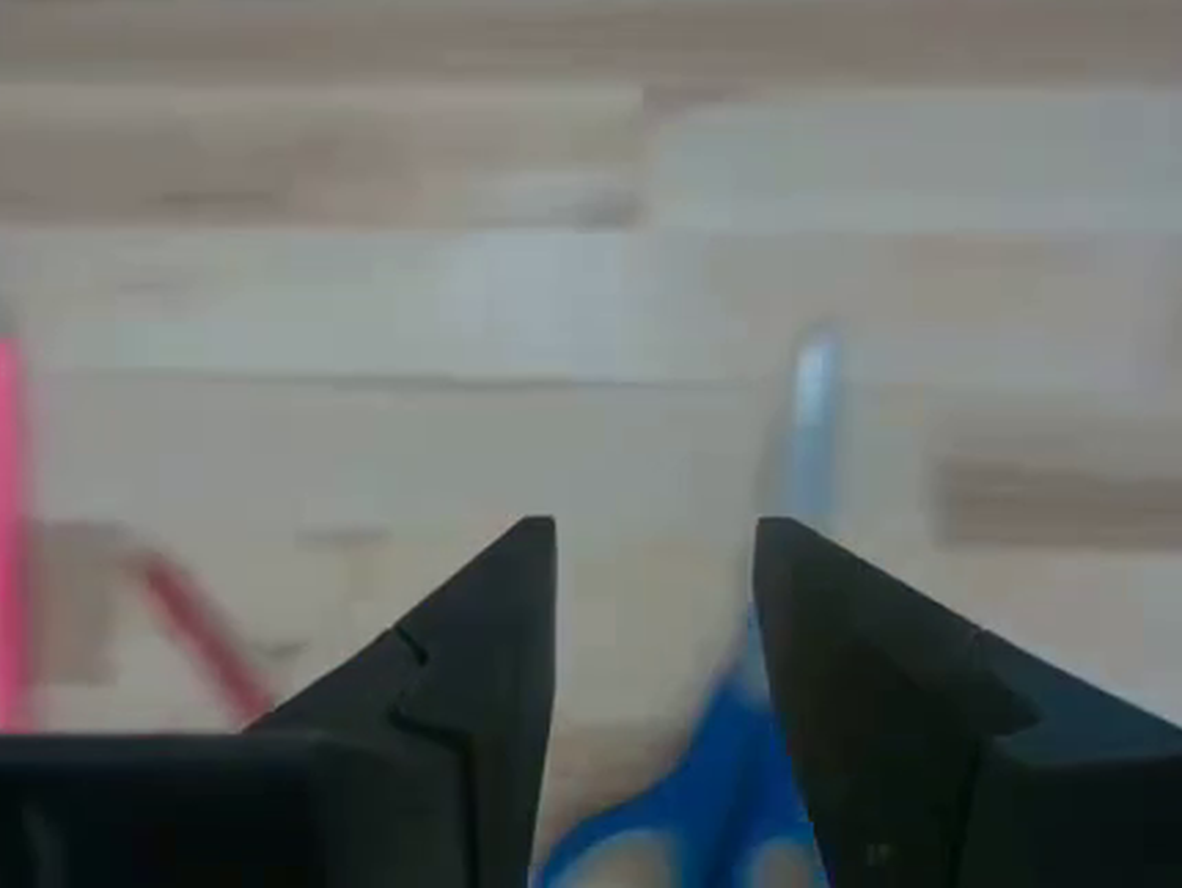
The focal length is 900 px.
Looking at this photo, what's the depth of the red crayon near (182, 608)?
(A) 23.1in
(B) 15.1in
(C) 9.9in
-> C
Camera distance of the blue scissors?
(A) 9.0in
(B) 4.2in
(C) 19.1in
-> A
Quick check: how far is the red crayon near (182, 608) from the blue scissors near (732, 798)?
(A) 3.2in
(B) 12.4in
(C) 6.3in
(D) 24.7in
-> C
